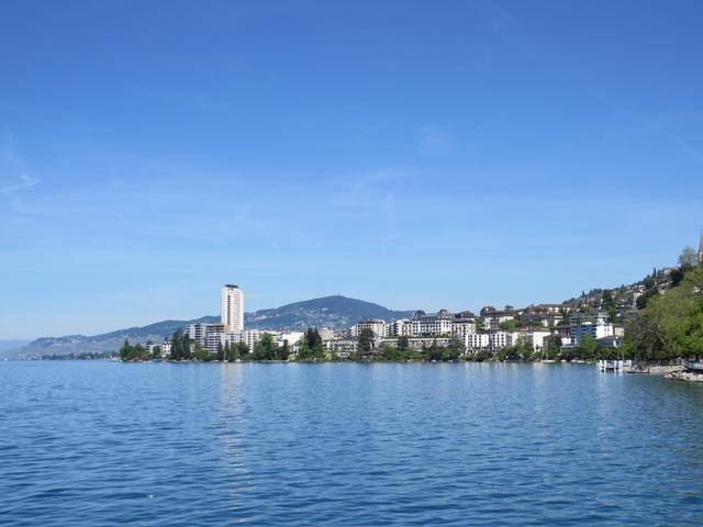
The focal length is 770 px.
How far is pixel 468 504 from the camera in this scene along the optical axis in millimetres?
24250

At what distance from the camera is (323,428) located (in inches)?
1778

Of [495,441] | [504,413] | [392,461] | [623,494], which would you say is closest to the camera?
[623,494]

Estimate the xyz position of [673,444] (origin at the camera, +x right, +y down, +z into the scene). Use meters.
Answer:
(15.86, 8.89, 37.78)

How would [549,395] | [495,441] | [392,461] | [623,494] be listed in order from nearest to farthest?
[623,494] → [392,461] → [495,441] → [549,395]

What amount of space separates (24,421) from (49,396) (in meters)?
30.5

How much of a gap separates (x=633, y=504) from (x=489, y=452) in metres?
10.8

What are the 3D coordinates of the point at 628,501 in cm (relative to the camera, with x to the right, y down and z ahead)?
(898, 770, 2486)

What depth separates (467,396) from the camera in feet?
247

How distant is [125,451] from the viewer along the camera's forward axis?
35.7 m

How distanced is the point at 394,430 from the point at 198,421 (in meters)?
14.5

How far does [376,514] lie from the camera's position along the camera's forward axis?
22.9m

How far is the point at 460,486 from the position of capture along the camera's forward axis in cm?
2697

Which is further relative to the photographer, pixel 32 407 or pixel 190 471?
pixel 32 407

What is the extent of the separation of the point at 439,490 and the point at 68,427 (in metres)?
28.5

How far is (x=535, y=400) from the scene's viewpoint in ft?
229

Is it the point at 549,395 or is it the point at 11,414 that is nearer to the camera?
the point at 11,414

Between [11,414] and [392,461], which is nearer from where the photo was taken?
[392,461]

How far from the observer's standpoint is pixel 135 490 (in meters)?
26.6

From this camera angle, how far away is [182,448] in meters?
36.9

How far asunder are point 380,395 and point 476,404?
15451 millimetres

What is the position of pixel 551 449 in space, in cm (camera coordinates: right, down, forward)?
(939, 872, 3597)

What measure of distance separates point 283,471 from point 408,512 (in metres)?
8.28
